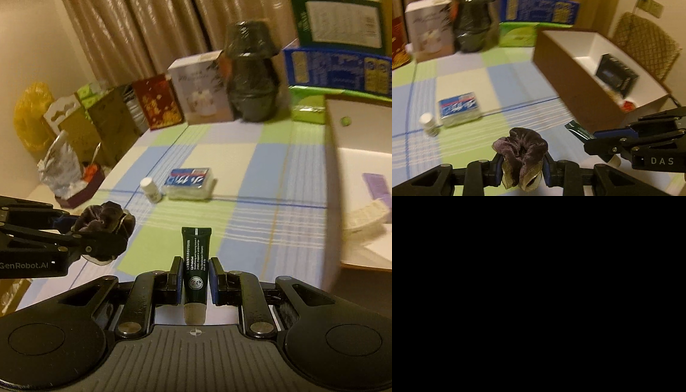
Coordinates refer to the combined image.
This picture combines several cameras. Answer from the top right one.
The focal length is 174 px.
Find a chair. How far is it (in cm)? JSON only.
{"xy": [643, 42], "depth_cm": 74.5}
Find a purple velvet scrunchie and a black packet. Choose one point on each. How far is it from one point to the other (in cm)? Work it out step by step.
Purple velvet scrunchie: at (521, 147), depth ≈ 13.9 cm
Black packet: at (615, 75), depth ≈ 45.4 cm
Difference in the image plane ≈ 30.5 cm
Depth difference = 45.4 - 13.9 = 31.5 cm
Distance = √(difference in the image plane² + depth difference²) = √(30.5² + 31.5²) = 43.8 cm
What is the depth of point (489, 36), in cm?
62.3
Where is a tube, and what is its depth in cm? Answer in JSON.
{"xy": [578, 131], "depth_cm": 19.9}
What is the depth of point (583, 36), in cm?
52.9
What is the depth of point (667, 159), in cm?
9.5
